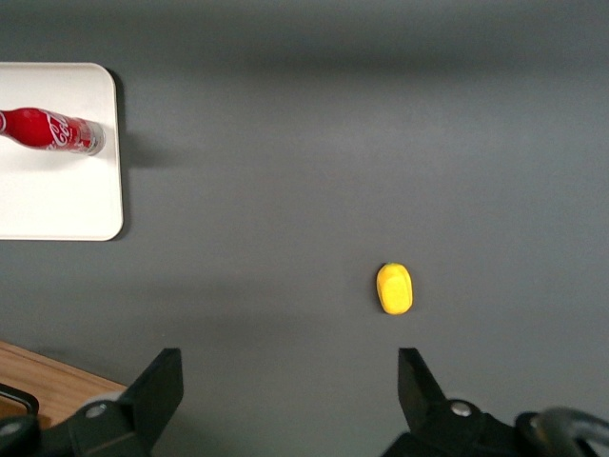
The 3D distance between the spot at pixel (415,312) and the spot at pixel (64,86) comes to 64.3 centimetres.
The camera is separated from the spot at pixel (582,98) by 54.1 centimetres.
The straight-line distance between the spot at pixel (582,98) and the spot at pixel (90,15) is 73.8 centimetres.
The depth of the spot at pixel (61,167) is 56.1 centimetres.
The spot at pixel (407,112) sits 54.6 centimetres from the camera.
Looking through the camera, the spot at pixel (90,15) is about 53.3 centimetres away.
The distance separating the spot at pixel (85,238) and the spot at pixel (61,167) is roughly 11.5 centimetres.
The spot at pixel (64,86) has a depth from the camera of 54.5 centimetres.
